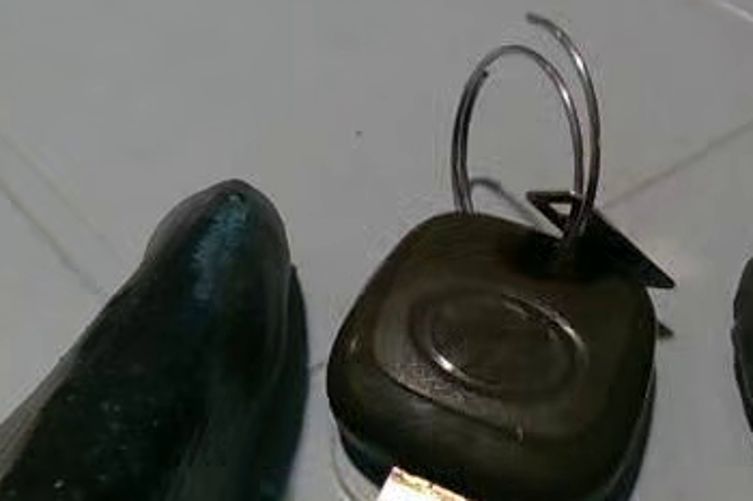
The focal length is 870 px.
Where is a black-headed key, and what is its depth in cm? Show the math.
Position in the image: (491, 353)
Edges: (357, 455), (613, 498)
Span in pixels = sqrt((613 - 357)^2 + (498 - 455)^2) = 260 px
Real span ≈ 2.9 cm
Depth = focal length * real span / span in pixels = 870 * 2.9 / 260 = 9.7 cm
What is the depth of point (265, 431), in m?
0.10
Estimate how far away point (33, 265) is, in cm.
12.4
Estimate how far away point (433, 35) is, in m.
0.17
